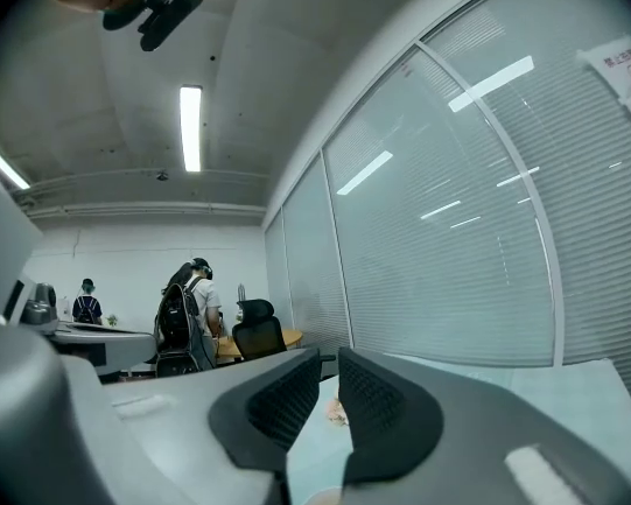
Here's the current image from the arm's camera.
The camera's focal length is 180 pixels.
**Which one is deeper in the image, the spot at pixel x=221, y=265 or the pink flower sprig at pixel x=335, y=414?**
The spot at pixel x=221, y=265 sits farther back.

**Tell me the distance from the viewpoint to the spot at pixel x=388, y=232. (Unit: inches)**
Looks like 36 inches.

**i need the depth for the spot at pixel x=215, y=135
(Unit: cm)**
242 centimeters.

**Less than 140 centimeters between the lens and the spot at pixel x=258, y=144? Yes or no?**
No.

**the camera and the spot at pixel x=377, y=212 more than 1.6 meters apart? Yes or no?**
No.

